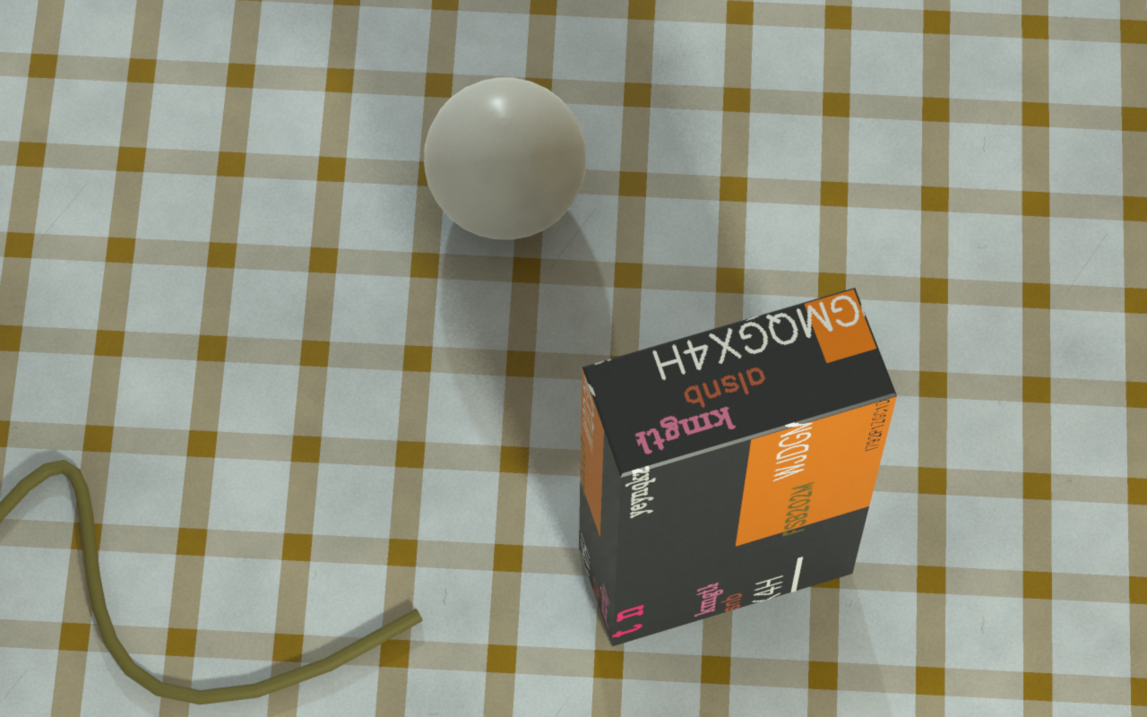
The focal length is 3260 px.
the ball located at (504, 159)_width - 0.056 meters
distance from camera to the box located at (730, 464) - 0.974 meters
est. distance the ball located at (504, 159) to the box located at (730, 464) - 0.184 meters
